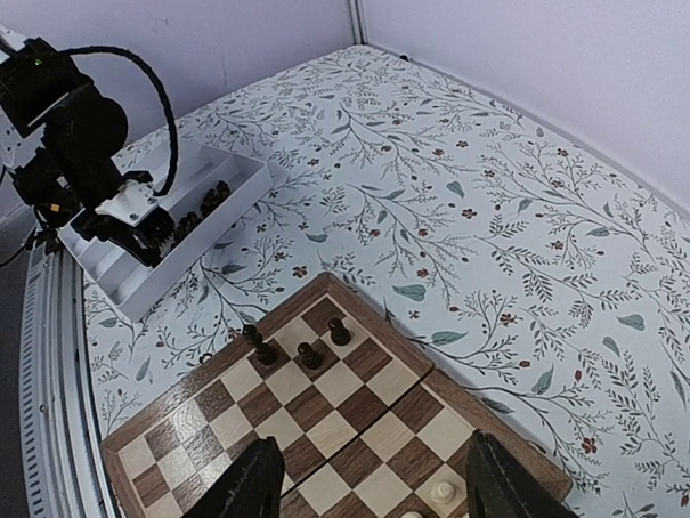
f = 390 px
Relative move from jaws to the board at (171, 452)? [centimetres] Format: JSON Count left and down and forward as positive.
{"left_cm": 16.4, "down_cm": 17.5, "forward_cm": 11.2}
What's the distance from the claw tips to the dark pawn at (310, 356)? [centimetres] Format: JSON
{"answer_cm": 21.1}
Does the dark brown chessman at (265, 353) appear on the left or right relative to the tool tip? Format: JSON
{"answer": "left"}
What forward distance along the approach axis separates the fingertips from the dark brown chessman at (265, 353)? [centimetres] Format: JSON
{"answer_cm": 18.2}
